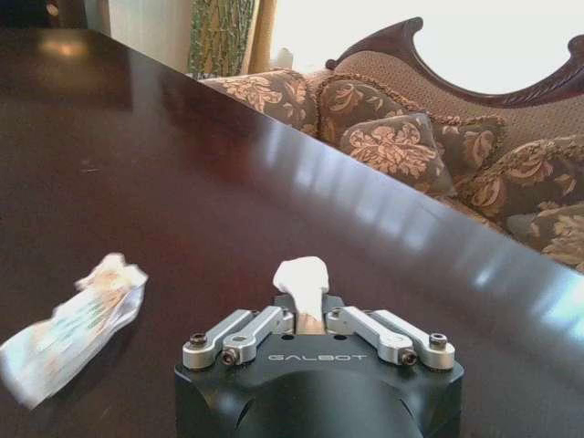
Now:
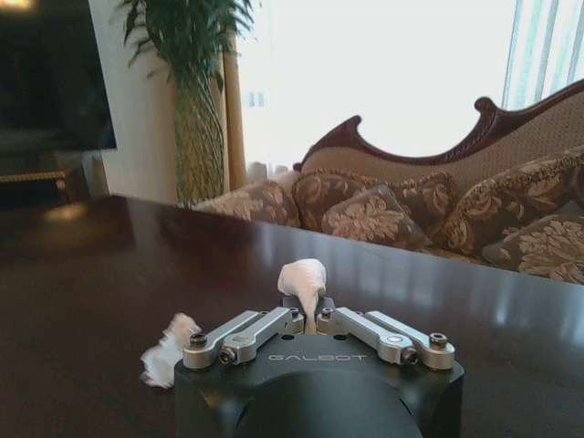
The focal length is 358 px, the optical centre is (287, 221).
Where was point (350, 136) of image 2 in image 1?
[403, 44]
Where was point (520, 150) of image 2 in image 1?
out of view
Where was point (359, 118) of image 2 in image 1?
[421, 21]
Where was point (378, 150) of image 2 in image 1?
[429, 69]
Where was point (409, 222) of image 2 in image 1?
[439, 164]
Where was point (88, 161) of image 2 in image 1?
out of view
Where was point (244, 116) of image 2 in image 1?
out of view
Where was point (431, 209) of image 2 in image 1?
[467, 156]
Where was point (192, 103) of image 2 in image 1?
out of view
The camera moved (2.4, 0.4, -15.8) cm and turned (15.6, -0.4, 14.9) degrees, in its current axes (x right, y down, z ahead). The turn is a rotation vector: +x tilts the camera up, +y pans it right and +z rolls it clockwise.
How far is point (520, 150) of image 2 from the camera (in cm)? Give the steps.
Same point in image 1: out of view, so can't triangulate
Depth by eye ≈ 136.6 cm
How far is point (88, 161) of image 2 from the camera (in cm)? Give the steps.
Same point in image 1: out of view, so can't triangulate
Depth by eye ≈ 246.5 cm
